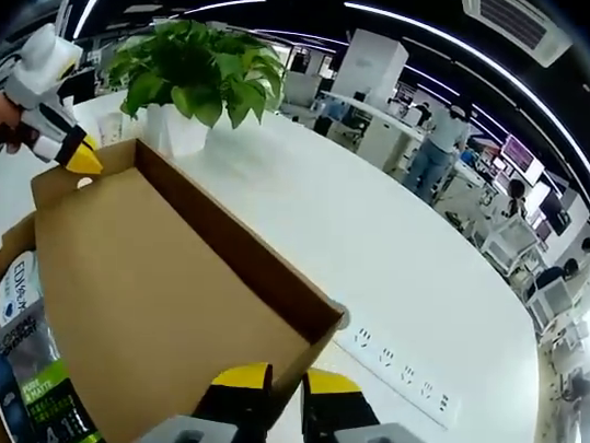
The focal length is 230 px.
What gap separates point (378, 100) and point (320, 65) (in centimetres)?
158.8

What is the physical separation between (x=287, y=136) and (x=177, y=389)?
2.369 feet

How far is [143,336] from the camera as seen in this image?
0.120 metres

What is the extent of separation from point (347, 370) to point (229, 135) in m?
0.613

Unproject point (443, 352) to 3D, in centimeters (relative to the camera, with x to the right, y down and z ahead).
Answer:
(24.0, 19.3, 26.3)

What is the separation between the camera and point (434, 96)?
4454mm

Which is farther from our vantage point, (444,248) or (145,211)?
(444,248)

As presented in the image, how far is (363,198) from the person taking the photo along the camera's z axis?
0.533 meters

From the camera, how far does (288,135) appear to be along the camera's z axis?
730 mm

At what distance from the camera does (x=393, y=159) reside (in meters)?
2.829

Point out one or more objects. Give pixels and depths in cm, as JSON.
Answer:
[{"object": "lid", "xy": [165, 303], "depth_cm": 14.4}, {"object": "tabletop", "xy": [362, 237], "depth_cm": 41.0}, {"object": "long white power strip", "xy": [401, 374], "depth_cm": 22.2}]

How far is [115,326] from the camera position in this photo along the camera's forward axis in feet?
0.381

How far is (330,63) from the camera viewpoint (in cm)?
440.4

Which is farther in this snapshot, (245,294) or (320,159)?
(320,159)

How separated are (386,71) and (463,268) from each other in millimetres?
4839

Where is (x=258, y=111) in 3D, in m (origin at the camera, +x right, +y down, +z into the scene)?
(-0.060, -0.198, 0.372)

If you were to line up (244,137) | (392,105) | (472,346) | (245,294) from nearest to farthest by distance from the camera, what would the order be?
(245,294) < (472,346) < (244,137) < (392,105)

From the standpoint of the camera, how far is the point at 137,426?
72mm
